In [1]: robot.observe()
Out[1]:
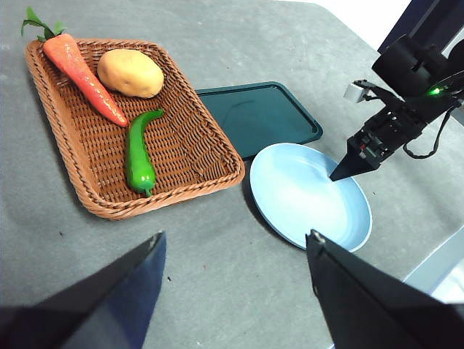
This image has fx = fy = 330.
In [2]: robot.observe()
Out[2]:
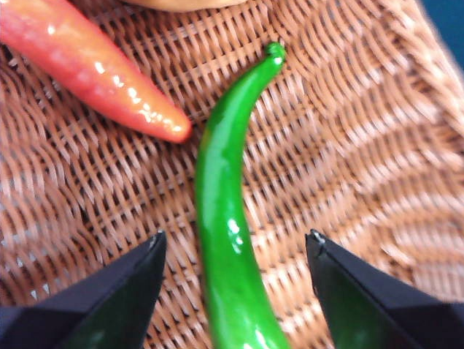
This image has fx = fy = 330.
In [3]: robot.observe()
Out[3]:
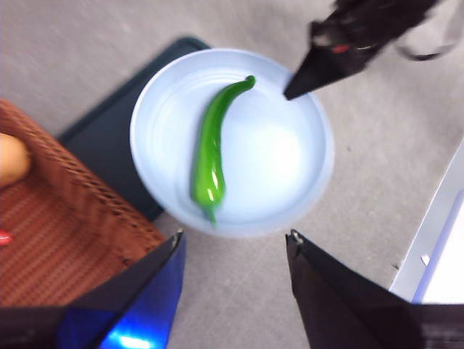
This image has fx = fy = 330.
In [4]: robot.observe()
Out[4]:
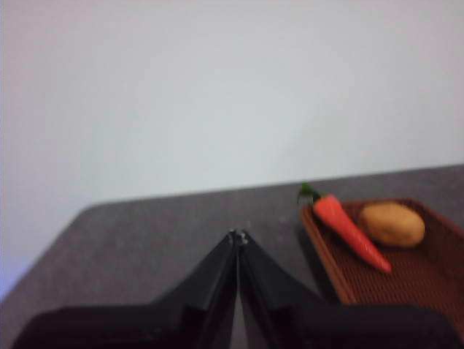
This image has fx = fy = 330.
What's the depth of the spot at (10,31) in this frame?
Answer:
656 millimeters
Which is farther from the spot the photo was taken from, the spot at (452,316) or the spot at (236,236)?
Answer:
The spot at (452,316)
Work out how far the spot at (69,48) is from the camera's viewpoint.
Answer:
677 millimeters
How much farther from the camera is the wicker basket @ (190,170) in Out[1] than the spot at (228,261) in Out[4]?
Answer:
352 millimeters
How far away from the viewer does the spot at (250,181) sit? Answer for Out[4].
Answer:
813 millimeters
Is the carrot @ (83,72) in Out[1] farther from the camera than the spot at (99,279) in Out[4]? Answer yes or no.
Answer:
No
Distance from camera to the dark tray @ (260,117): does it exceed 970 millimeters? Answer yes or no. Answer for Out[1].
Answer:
No
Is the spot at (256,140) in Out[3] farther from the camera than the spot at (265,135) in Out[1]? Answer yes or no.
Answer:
No
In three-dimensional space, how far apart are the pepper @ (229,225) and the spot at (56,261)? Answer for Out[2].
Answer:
82 millimeters
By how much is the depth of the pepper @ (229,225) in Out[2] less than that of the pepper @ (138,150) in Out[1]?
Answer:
265 millimeters
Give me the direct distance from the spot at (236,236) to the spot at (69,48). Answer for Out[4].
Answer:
700 millimeters
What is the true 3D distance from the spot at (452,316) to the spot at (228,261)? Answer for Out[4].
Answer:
376 millimeters
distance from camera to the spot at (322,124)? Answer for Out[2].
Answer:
175 millimeters
